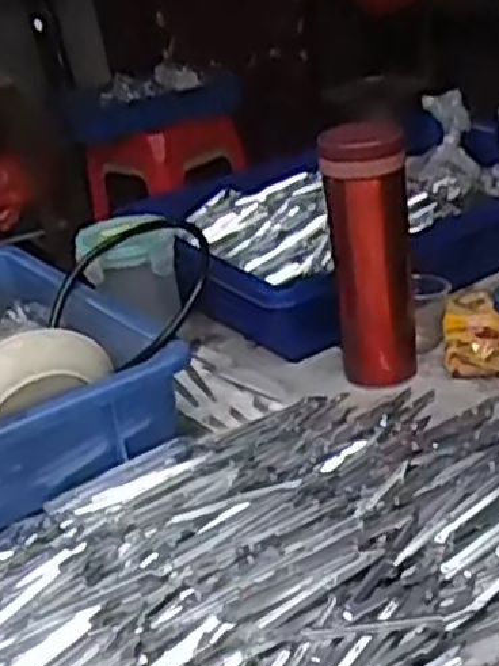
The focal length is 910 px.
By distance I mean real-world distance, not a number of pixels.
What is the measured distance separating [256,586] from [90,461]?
0.685 feet

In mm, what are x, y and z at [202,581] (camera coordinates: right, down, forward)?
(-26, 130, 474)

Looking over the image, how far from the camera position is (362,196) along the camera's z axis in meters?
0.645

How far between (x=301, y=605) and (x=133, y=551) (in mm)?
116

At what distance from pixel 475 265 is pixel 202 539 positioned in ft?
1.493

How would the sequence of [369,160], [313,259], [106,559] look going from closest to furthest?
[106,559]
[369,160]
[313,259]

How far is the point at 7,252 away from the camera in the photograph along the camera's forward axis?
2.608 feet

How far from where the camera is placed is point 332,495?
52.3 cm

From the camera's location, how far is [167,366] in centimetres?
62.1

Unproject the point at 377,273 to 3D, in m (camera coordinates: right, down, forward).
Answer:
(0.094, -0.043, 0.681)

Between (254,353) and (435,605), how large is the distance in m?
0.369

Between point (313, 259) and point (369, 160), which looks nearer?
point (369, 160)

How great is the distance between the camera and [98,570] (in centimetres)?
50.4

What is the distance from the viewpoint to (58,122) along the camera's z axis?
2062 mm

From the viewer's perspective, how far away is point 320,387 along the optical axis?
2.389 ft

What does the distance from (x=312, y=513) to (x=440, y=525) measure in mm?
72

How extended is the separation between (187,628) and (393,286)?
0.330 metres

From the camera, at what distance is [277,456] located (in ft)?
1.927

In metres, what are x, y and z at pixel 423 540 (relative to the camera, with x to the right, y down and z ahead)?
(0.094, 0.111, 0.481)

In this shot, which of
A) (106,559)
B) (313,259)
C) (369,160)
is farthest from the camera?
(313,259)

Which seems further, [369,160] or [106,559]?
[369,160]

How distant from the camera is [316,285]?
2.404 feet
